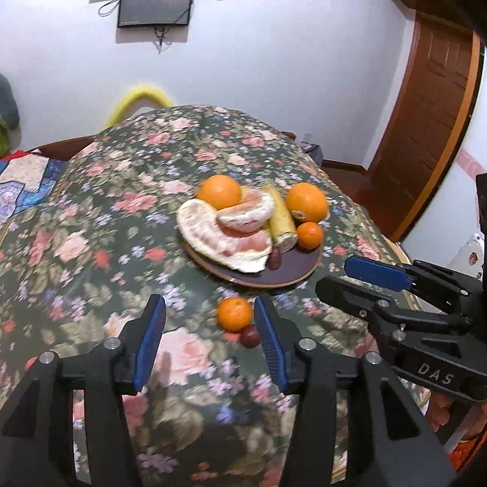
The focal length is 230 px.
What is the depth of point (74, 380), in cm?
6.0
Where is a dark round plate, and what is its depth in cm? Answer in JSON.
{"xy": [289, 272], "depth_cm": 26.0}
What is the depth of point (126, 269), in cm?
23.9
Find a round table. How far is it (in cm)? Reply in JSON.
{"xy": [106, 240], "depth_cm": 25.1}
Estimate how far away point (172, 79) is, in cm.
113.1
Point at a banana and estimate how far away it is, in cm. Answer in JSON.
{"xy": [280, 221], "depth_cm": 28.5}
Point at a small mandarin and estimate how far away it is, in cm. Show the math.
Pixel: (310, 235)
Edge pixels: (310, 221), (310, 250)
Size in pixels = 250 - 221 = 29 px
Physical size ≈ 3.7 cm
Depth = focal length * physical size / size in pixels = 230 * 3.7 / 29 = 29.3 cm
